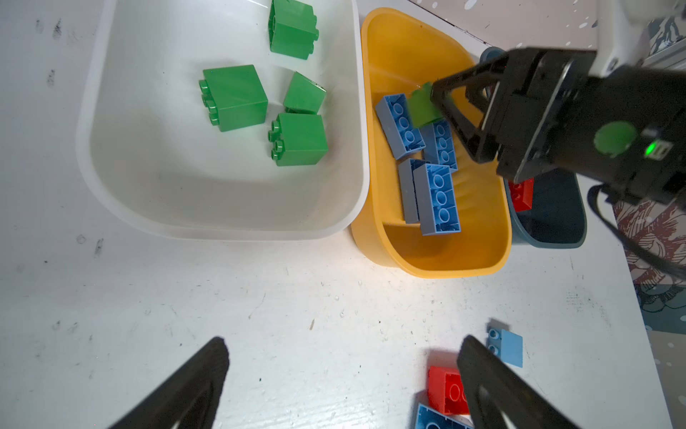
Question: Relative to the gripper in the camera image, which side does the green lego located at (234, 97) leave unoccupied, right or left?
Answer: right

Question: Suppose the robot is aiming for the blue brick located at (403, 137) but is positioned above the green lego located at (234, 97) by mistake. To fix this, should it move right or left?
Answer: right

